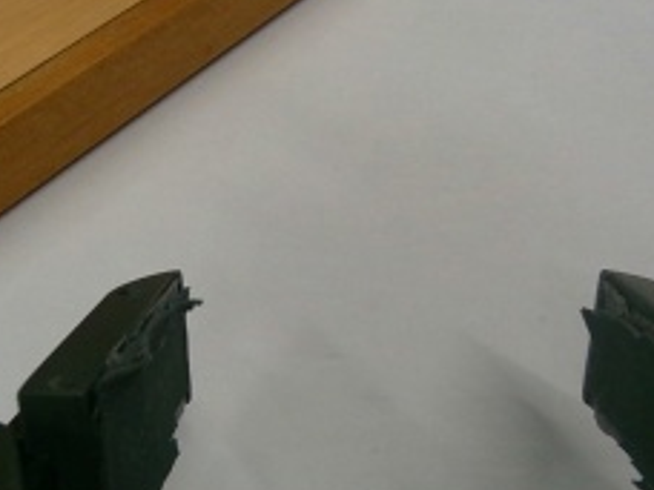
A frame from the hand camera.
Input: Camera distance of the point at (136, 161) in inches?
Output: approximately 6.0 inches
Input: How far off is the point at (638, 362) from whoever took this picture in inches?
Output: approximately 3.0 inches
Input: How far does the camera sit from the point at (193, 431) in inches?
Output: approximately 4.6 inches
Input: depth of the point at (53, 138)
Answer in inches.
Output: approximately 5.6 inches
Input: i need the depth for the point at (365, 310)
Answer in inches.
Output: approximately 5.1 inches
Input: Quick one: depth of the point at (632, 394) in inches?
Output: approximately 3.1 inches
